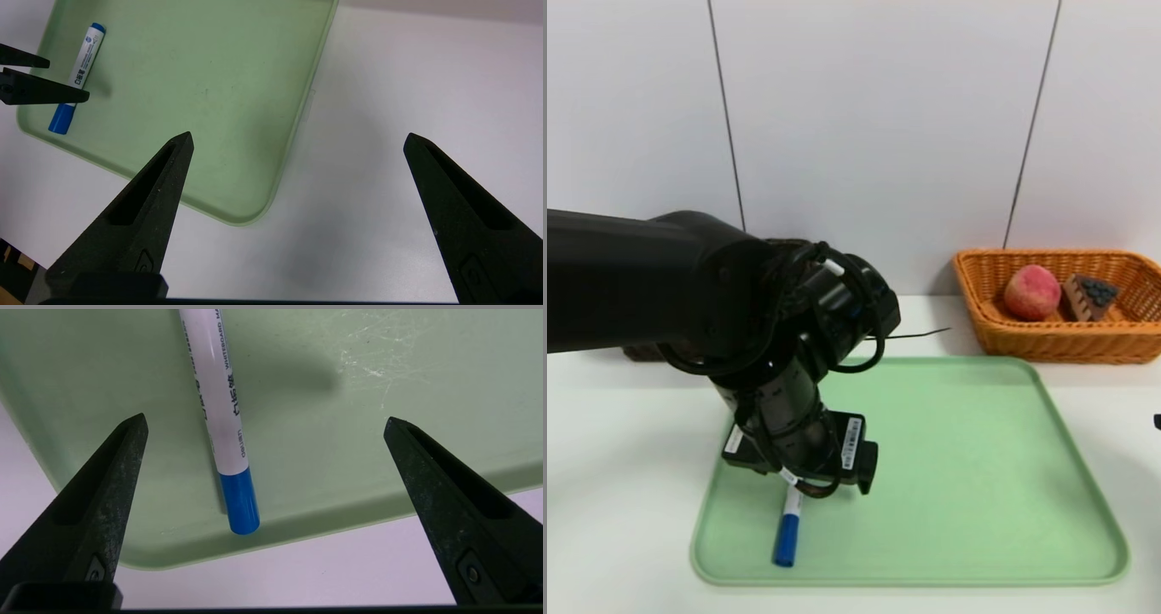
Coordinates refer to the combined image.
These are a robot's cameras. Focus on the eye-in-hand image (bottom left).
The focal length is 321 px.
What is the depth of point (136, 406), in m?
0.149
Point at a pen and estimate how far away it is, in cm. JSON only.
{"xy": [218, 382], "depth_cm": 13.1}
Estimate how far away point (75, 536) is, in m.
0.071
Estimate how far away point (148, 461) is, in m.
0.162
